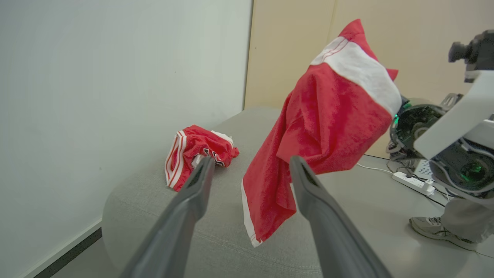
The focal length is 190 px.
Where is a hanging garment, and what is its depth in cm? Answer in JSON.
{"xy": [327, 115], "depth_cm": 16.9}
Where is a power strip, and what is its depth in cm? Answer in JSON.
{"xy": [413, 182], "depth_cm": 108.5}
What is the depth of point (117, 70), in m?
0.596
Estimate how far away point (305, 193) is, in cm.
8.2
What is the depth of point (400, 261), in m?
0.664
